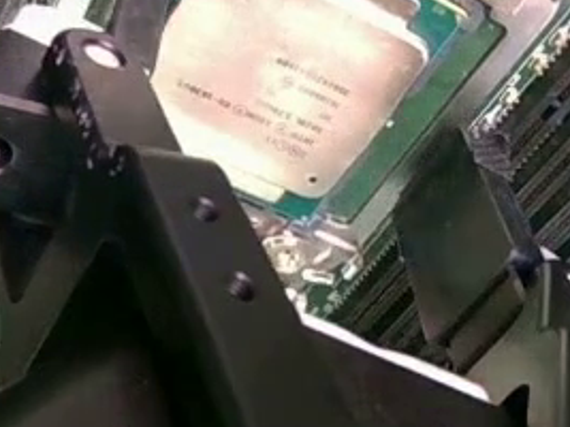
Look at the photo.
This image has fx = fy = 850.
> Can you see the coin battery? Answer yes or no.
No
